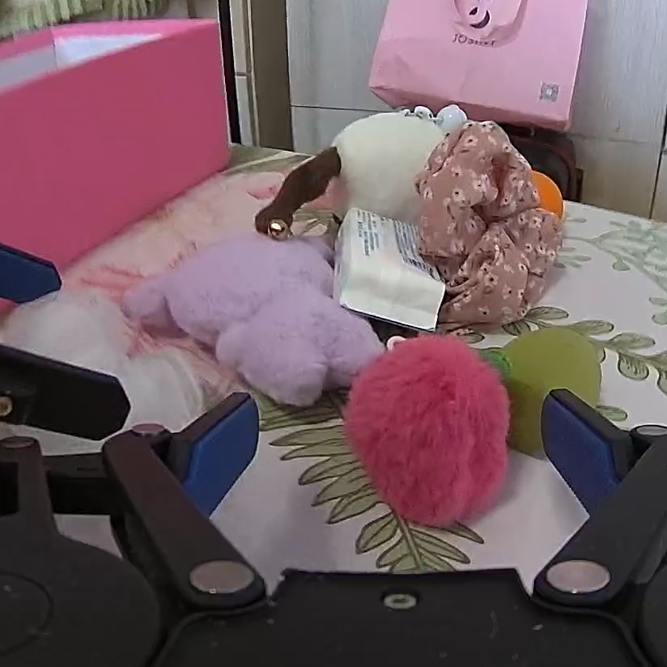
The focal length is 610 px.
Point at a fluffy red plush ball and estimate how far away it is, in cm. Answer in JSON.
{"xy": [426, 418], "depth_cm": 15.7}
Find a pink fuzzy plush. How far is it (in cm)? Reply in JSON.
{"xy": [251, 298], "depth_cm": 22.8}
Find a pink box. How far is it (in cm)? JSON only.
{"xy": [57, 137], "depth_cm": 28.0}
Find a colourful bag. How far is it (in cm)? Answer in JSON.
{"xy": [480, 31], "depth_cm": 84.8}
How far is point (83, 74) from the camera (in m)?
0.286
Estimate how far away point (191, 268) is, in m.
0.245
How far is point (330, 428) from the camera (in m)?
0.214
